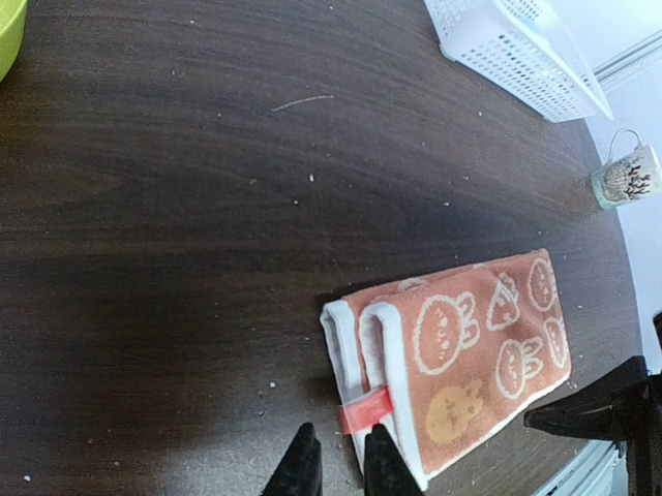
If x were measured rightward from the left edge, which of the orange towel at (465, 343) and the image centre would have the higher x, the object or the centre?
Answer: the object
Which side of the image, right or left, is nearer to the orange towel at (465, 343)?
Answer: right
